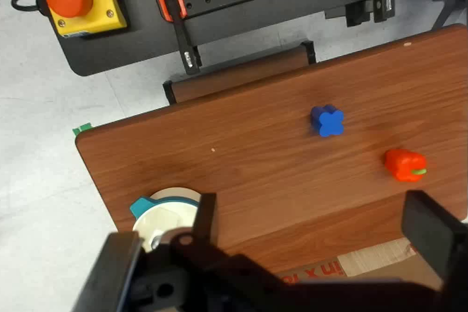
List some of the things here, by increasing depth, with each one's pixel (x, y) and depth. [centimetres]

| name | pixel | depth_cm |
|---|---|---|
| yellow emergency stop box | [104, 15] | 42.3 |
| blue flower-shaped block | [327, 120] | 48.0 |
| white and teal pot | [167, 209] | 50.4 |
| red bell pepper | [404, 165] | 52.5 |

